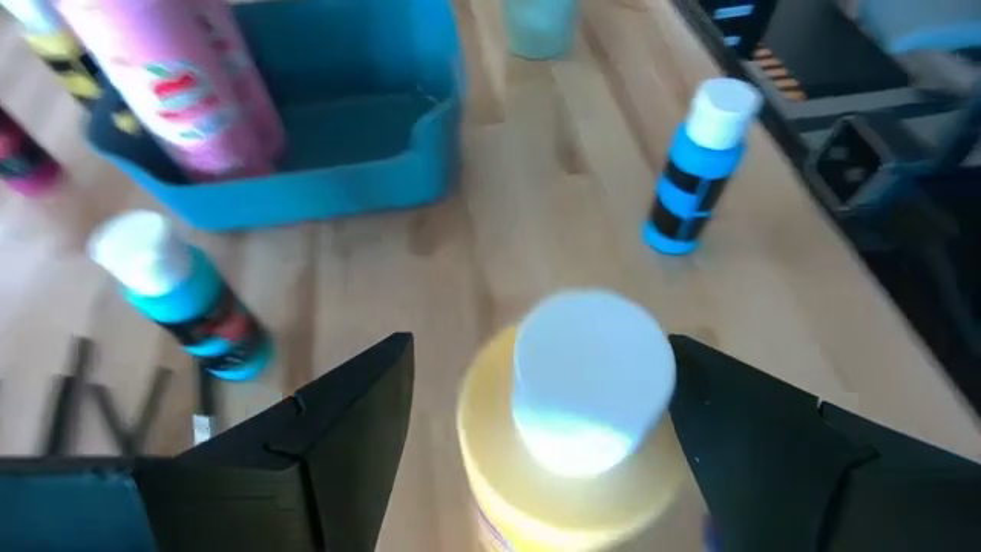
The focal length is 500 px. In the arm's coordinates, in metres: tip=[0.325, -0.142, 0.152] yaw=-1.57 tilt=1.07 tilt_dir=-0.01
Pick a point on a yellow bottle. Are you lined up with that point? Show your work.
Yellow bottle: pixel (570, 413)
Where the gripper would land if lowered vertically: (539, 366)
Gap right in the image: about 0.002 m
Gap up in the image: about -0.023 m
Image right, in the arm's axes = (cos(yaw), sin(yaw)) = (cos(-1.57), sin(-1.57)) = (0.001, -1.000)
Image up, in the arm's axes = (-sin(yaw), cos(yaw)) = (1.000, 0.001)
Move = gap right * image right + gap up * image up = 0.002 * (0.001, -1.000) + (-0.023) * (1.000, 0.001) = (-0.023, -0.002) m
New position = tip + move = (0.325, -0.142) + (-0.023, -0.002) = (0.302, -0.144) m
Distance to move = sqrt((-0.023)^2 + (-0.002)^2) = 0.023 m
Lined up (within 0.02 m)? 0.023 >= 0.02, so no
